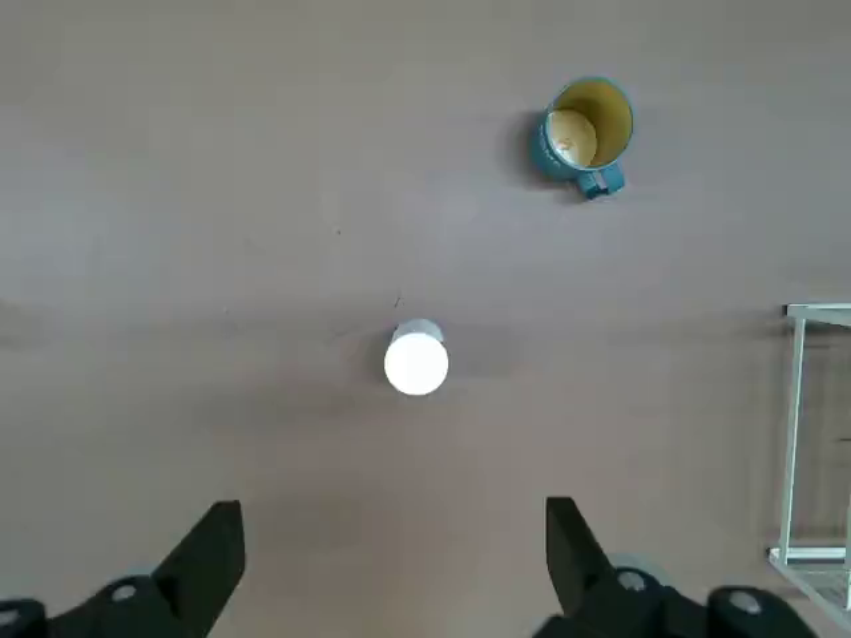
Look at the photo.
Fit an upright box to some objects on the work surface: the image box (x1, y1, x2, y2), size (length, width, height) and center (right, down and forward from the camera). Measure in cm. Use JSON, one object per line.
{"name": "blue mug", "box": [532, 77, 633, 199], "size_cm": [9.8, 9.6, 7.6], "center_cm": [15.7, -18.2, 51.4]}

